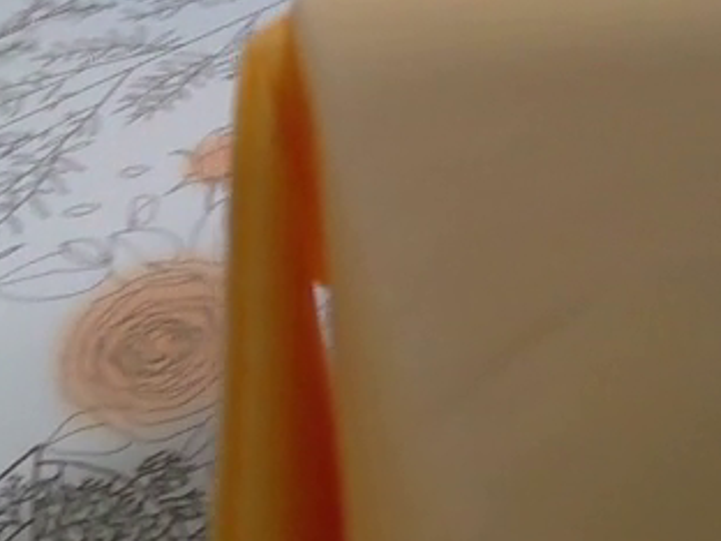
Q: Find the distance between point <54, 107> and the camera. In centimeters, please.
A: 23.3 centimeters
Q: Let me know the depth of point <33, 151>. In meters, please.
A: 0.221 meters
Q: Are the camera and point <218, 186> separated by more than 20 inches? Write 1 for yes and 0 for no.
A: 0
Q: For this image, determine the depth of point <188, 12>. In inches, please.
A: 10.2 inches
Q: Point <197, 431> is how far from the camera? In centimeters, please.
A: 15.8 centimeters
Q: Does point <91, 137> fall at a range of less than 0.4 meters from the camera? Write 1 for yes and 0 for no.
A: 1
